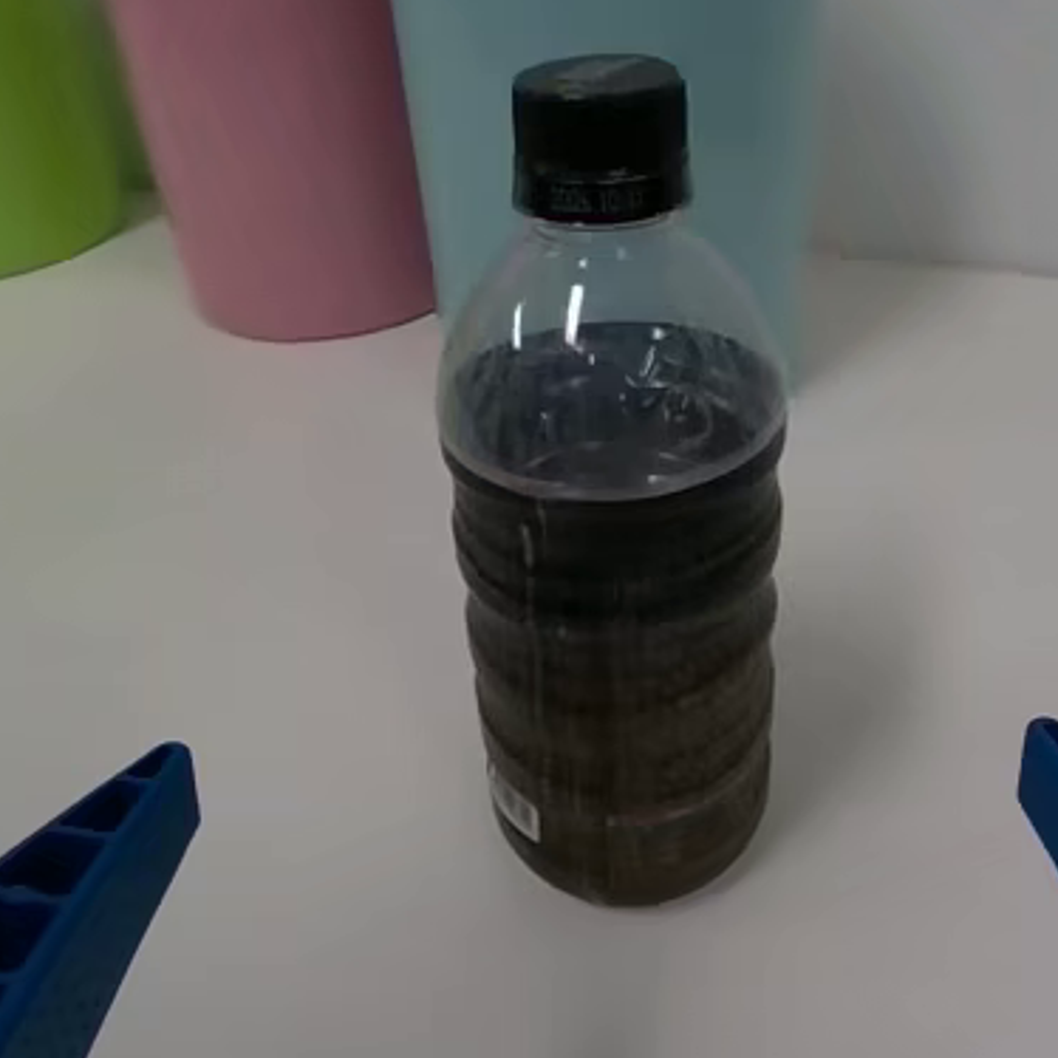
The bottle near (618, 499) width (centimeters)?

~6.2 cm

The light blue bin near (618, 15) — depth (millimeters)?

~341 mm

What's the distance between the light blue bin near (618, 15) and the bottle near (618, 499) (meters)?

~0.204 m

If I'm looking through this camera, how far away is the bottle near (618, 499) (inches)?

~7.7 in

